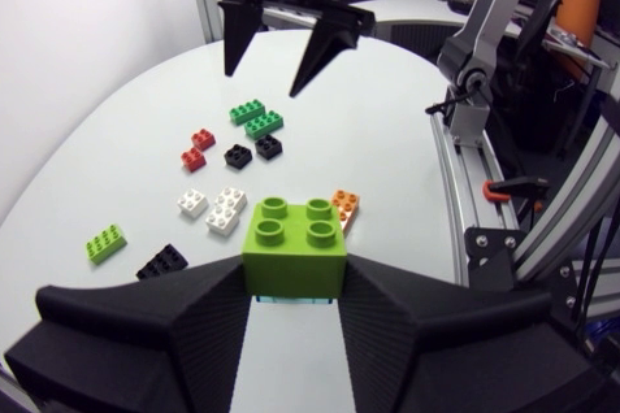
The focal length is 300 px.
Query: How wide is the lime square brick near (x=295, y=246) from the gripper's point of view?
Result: about 3.1 centimetres
